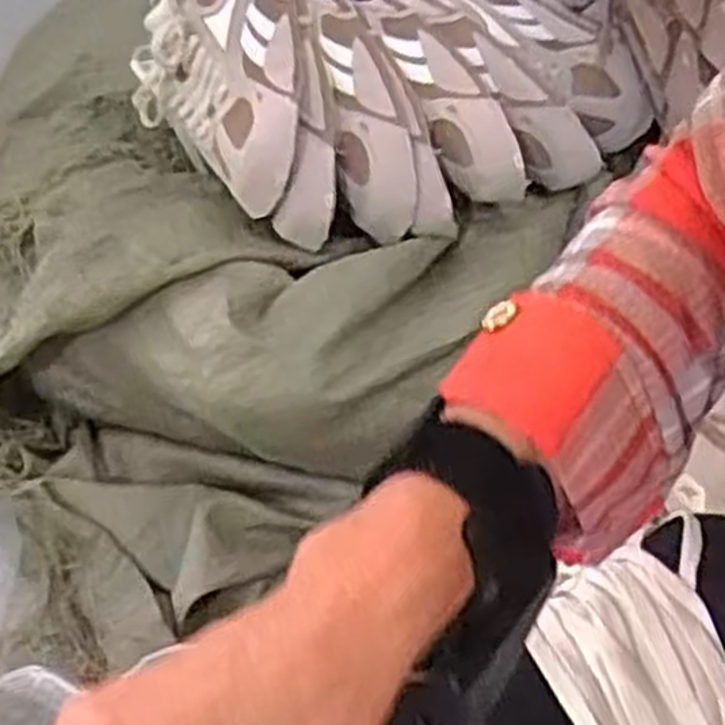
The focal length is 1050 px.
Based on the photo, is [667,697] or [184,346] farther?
[184,346]

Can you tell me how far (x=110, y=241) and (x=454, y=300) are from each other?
0.271 metres

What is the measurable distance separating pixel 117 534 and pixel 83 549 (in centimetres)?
2.7

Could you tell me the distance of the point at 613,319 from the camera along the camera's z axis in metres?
0.319

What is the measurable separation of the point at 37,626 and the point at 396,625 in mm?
618

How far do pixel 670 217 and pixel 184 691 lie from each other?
0.203 metres

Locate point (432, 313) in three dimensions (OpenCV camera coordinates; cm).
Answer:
(5.4, -3.7, 78.5)

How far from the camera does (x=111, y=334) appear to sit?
2.725ft

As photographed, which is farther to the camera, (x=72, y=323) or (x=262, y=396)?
(x=72, y=323)

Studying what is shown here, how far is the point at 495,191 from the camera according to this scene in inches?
32.12

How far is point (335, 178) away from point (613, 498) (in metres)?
0.503

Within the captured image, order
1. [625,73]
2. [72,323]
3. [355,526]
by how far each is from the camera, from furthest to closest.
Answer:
[625,73], [72,323], [355,526]

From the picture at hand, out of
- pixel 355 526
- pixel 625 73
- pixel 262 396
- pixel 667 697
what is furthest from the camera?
pixel 625 73

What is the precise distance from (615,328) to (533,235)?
523 millimetres

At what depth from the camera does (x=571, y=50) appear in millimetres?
897

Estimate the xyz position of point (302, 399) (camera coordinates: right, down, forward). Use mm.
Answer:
(-41, 25, 736)

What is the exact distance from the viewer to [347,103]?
2.646 ft

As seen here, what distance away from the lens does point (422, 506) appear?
0.285 meters

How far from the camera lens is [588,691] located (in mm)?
388

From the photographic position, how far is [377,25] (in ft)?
2.757

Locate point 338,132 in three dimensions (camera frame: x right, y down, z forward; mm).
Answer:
(-18, -176, 793)

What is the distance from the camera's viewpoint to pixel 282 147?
773 millimetres

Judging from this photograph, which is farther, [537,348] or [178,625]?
[178,625]
